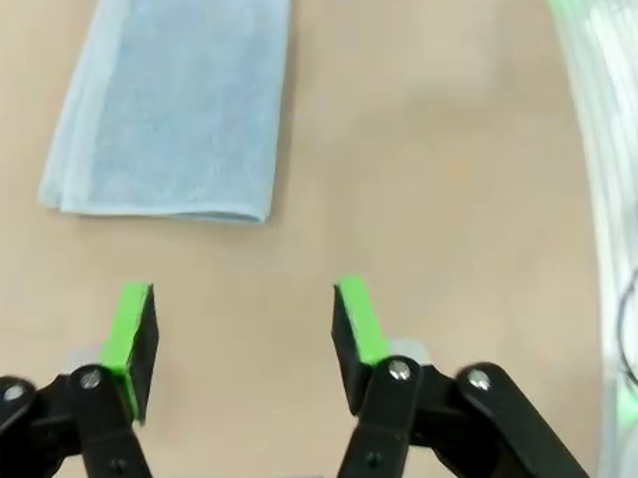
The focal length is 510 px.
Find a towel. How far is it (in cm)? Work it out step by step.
Position in the image: (184, 62)
Endpoints: (82, 48), (285, 67)
Span in the image = sqrt((285 - 82)^2 + (67 - 48)^2) = 204 px
True span: about 18.2 cm
Depth = focal length * true span / span in the image = 510 * 18.2 / 204 = 45.5 cm
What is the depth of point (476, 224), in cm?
36.8
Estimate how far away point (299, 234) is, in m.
0.367
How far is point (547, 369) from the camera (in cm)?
31.9
